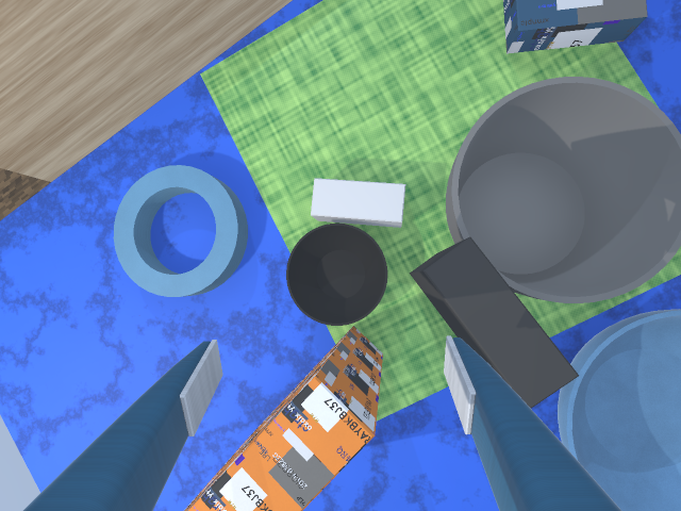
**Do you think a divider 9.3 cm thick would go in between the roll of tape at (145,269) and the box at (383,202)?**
no

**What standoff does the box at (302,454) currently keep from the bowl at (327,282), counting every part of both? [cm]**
0.5 cm

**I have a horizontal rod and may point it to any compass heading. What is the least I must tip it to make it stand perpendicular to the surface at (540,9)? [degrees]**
90 degrees

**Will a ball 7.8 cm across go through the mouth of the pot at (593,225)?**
yes

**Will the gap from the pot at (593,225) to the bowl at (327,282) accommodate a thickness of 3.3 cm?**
yes

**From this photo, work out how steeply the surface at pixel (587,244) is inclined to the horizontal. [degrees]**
73 degrees

